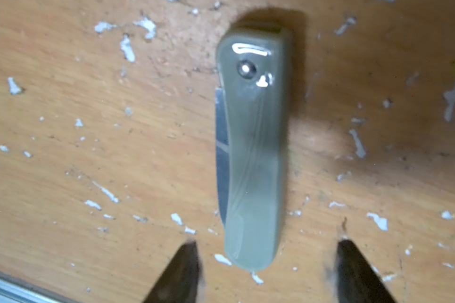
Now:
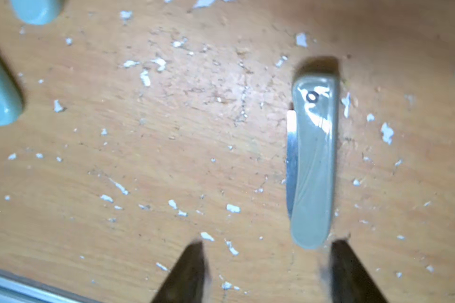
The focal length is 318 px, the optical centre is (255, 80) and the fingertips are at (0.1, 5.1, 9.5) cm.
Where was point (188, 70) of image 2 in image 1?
[191, 38]
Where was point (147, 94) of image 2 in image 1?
[132, 73]
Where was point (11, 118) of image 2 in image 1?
out of view
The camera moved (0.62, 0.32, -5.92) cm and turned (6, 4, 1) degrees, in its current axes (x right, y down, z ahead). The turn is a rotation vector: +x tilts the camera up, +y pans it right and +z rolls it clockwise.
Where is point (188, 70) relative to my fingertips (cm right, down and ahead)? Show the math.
Same point in image 1: (191, 38)
Lens distortion: small
Without the rotation = (191, 38) rotated by (-6, -4, -1) degrees = (168, 72)
Disparity in x = 168 - 188 = -20 px
Pixels from centre = 168 - 255 = -87 px
Depth = (focal length * move right - pixels from centre * move ahead) / disparity = (318 * 0.62 - (-87) * (-5.92)) / (-20) = (197.16 - 515.04) / (-20) = -317.88 / (-20) = 15.9 cm
Right of the camera = (x - centre x) * depth / focal length = (188 - 255) * 15.9 / 318 = -3.3 cm
Down from the camera = (y - centre y) * depth / focal length = (70 - 80) * 15.9 / 318 = -0.5 cm
From the fingertips = (right, down, depth) - fingertips = (-3.3, -0.5, 15.9) - (0.1, 5.1, 9.5) = (-3.4, -5.6, 6.4) cm
If I closed now, would that point be between the fingertips? no
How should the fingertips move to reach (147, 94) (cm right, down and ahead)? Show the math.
Same point in image 1: (132, 73)
Lens distortion: small
Without the rotation = (132, 73) rotated by (-6, -4, -1) degrees = (105, 109)
Disparity in x = 105 - 147 = -42 px
Pixels from centre = 105 - 255 = -150 px
Depth = (focal length * move right - pixels from centre * move ahead) / disparity = (318 * 0.62 - (-150) * (-5.92)) / (-42) = (197.16 - 888) / (-42) = -690.84 / (-42) = 16.4 cm
Right of the camera = (x - centre x) * depth / focal length = (147 - 255) * 16.4 / 318 = -5.6 cm
Down from the camera = (y - centre y) * depth / focal length = (94 - 80) * 16.4 / 318 = 0.7 cm
From the fingertips = (right, down, depth) - fingertips = (-5.6, 0.7, 16.4) - (0.1, 5.1, 9.5) = (-5.7, -4.4, 6.9) cm
If I closed now, would that point be between the fingertips? no
